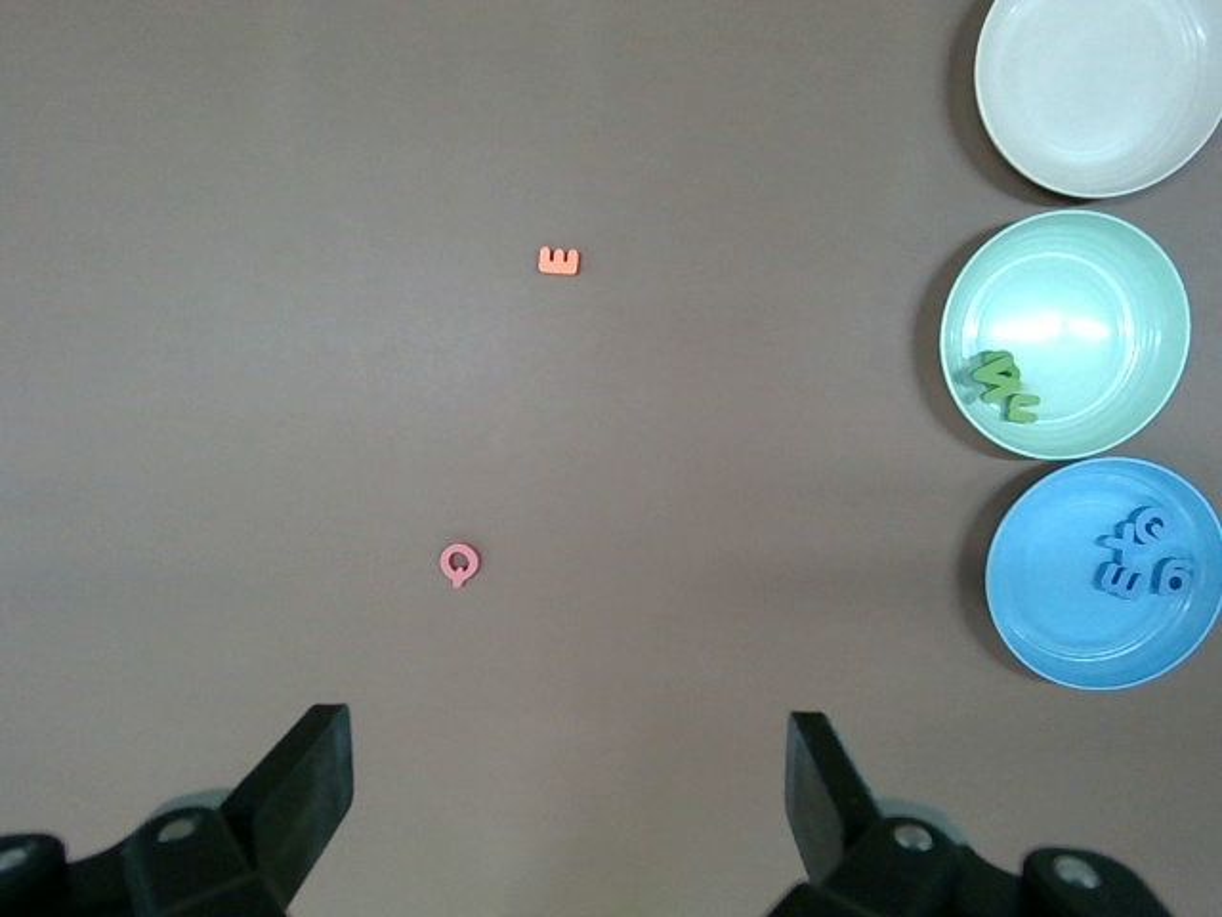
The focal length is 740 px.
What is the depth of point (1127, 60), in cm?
58.4
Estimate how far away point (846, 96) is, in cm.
59.7
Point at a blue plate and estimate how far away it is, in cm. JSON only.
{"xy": [1104, 554], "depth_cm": 62.3}
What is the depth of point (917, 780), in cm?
65.5
